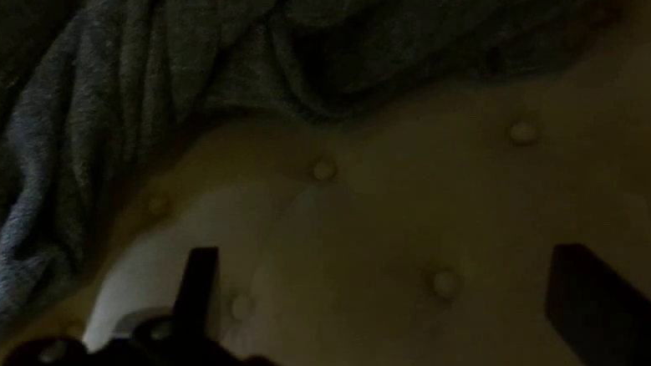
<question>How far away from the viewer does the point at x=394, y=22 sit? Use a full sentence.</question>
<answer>Relative to the camera, the point at x=394, y=22 sits at a depth of 45.2 centimeters.</answer>
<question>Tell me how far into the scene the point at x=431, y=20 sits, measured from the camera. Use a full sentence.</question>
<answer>The picture puts the point at x=431, y=20 at a depth of 45.1 centimeters.</answer>
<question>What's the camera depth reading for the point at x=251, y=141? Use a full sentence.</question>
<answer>Relative to the camera, the point at x=251, y=141 sits at a depth of 48.2 centimeters.</answer>
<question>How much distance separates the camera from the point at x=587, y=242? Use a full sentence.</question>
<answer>The range from the camera to the point at x=587, y=242 is 40.8 centimeters.</answer>
